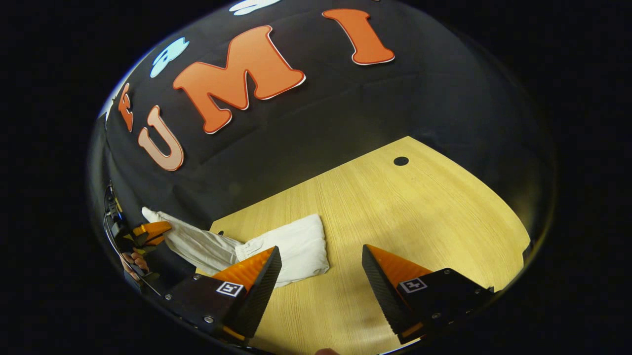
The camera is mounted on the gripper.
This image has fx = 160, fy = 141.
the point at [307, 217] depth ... 20.0in
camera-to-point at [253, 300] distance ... 2.8in
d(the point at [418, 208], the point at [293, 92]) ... 19.9in
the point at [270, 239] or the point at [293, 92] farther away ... the point at [270, 239]
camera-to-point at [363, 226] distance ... 15.9in
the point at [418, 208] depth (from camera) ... 13.6in
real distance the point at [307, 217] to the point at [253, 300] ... 17.2in
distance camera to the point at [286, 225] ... 20.5in
